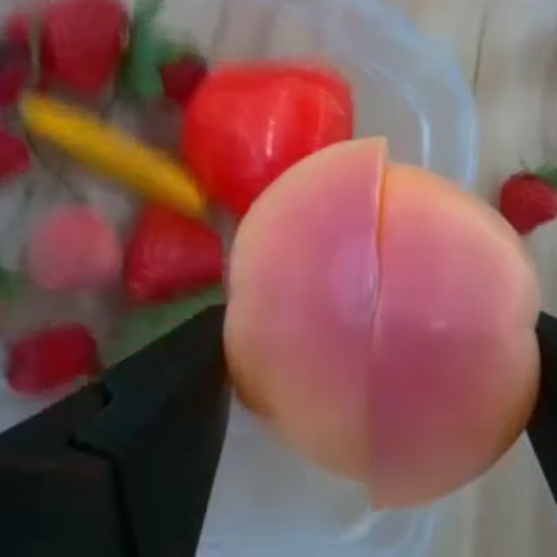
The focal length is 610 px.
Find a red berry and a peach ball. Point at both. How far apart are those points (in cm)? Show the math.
Red berry: at (53, 358), depth ≈ 16.4 cm
Peach ball: at (382, 345), depth ≈ 8.1 cm
Offset across the image ≈ 8.3 cm
Depth offset = 16.4 - 8.1 = 8.3 cm
Distance = sqrt(offset across the image^2 + depth offset^2) = sqrt(8.3^2 + 8.3^2) = 11.7 cm
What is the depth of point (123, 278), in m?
0.18
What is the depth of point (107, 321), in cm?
18.5
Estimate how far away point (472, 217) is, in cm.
9.1
